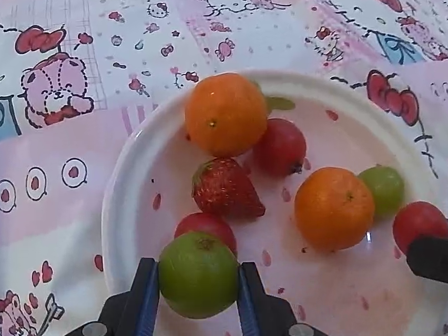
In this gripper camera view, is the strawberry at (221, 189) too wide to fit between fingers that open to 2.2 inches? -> no
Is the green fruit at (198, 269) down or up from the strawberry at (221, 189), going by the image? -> down
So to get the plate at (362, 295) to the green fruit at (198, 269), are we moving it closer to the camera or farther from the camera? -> closer
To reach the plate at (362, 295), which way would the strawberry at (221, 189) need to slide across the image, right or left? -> right
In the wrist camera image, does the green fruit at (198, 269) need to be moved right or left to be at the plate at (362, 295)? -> right
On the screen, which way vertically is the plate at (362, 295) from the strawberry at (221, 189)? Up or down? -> down
